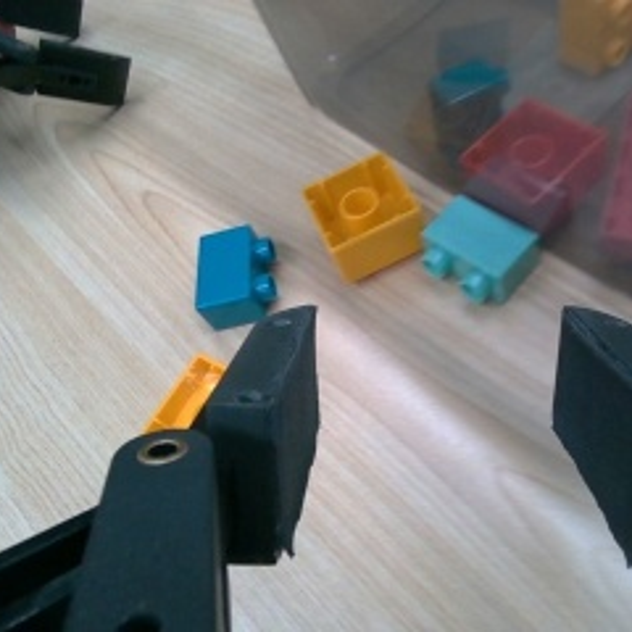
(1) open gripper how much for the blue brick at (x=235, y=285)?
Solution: 2.4 cm
